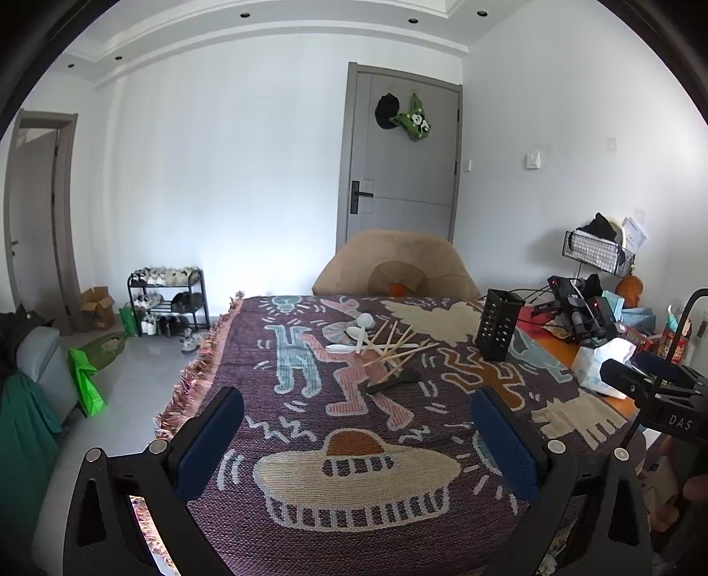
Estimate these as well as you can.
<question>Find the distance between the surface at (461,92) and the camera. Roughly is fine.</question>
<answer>The surface at (461,92) sits about 151 cm away.</answer>
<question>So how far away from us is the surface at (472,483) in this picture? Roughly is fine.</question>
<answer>Estimated at 24 cm.</answer>
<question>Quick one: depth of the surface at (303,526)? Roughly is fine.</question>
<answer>About 19 cm.</answer>
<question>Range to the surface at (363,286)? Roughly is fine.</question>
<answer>96 cm from the camera.</answer>
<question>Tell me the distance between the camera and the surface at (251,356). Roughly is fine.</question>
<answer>The surface at (251,356) sits about 45 cm away.</answer>
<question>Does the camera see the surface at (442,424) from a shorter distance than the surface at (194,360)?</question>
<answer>yes</answer>
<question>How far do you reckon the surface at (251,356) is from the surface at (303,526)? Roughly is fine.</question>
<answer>32 cm</answer>
